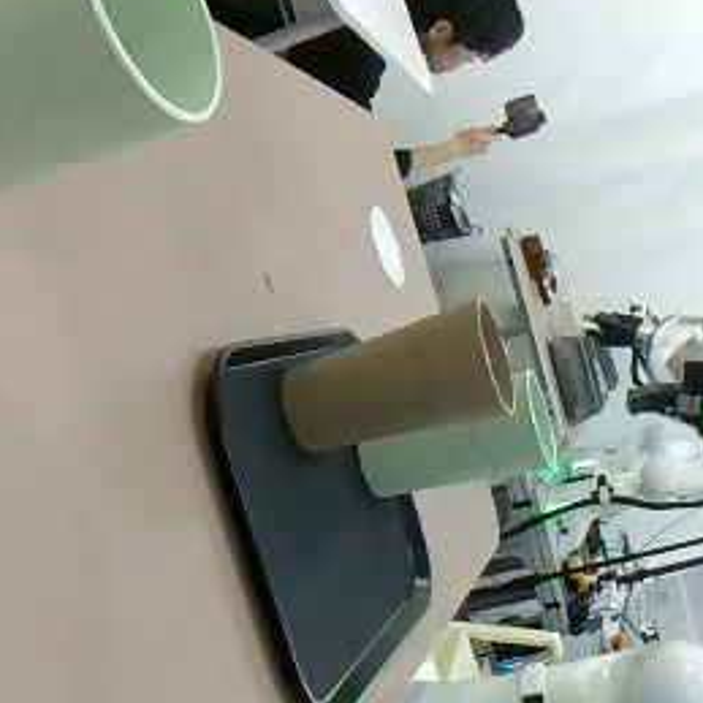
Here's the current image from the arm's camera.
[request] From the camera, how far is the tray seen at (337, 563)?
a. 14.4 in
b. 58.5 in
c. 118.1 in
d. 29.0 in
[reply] d
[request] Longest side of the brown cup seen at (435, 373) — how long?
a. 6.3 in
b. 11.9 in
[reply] a
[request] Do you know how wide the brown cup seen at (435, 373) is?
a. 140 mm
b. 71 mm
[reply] b
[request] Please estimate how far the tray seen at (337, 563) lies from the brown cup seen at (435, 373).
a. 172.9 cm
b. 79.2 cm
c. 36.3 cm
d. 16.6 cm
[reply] d
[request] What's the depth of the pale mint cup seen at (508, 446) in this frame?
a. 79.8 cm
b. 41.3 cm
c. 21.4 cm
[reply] a
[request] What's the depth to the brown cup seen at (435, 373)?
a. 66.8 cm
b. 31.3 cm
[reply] a
